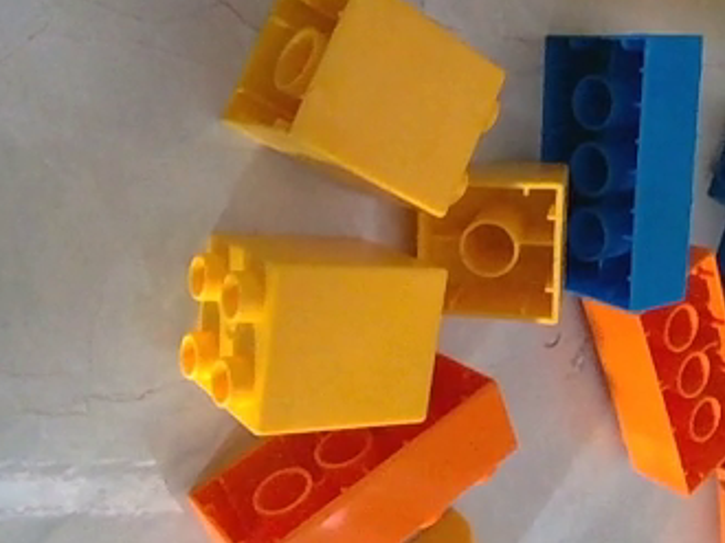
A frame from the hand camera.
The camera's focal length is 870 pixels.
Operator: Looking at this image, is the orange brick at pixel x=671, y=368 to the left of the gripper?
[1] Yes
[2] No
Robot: 2
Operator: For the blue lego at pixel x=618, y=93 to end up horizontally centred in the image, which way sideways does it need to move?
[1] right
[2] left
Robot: 2
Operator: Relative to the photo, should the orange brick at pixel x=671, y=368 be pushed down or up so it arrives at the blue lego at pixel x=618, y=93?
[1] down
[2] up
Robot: 2
